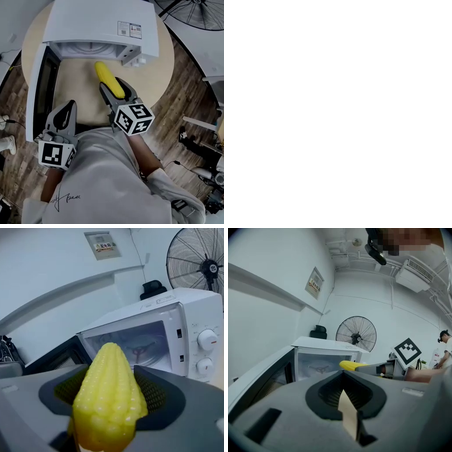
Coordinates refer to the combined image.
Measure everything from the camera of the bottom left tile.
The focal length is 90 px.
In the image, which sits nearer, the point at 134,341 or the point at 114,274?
the point at 134,341

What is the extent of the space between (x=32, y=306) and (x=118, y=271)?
4.147 ft

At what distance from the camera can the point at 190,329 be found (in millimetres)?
132

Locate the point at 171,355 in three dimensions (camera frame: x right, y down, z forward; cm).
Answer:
(16.1, 4.6, 21.1)

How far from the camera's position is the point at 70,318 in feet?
3.359

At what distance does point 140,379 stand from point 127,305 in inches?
49.95

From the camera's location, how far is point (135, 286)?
116.3 centimetres

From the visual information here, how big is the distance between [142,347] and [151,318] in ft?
0.852

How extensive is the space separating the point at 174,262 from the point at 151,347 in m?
0.730

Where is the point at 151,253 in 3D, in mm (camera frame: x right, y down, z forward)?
(657, -1353, 897)

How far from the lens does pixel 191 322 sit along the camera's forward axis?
124 millimetres

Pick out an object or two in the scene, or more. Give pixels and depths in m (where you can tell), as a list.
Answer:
- dials [207, 338]
- turntable [140, 347]: 0.430 m

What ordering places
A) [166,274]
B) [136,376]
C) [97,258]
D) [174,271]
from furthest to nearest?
[166,274], [97,258], [174,271], [136,376]

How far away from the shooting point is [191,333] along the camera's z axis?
0.442 feet

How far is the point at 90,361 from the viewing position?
1.194ft

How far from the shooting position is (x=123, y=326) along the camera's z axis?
0.229m

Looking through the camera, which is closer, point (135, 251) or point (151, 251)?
point (151, 251)

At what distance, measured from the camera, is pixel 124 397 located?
0.216ft
